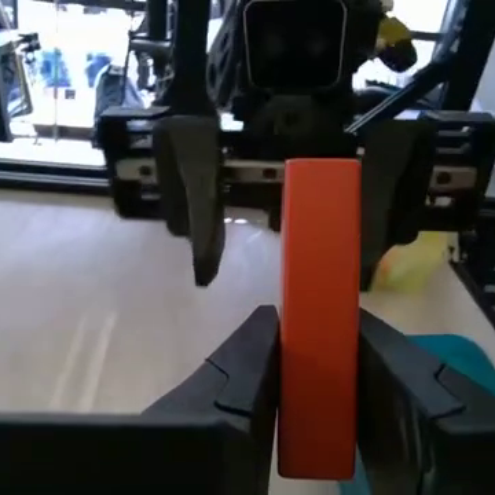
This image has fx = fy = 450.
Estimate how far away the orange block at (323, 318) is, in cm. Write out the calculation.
Real size: about 1.4 cm
Opposite edges: (281, 318), (357, 319)
Apparent size = sqrt((357 - 281)^2 + (319 - 318)^2) = 76 px
Distance = focal length * real size / apparent size = 450 * 1.4 / 76 = 8.3 cm
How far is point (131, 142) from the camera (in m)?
0.21
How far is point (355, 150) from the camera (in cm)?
20.9
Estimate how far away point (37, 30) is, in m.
2.69
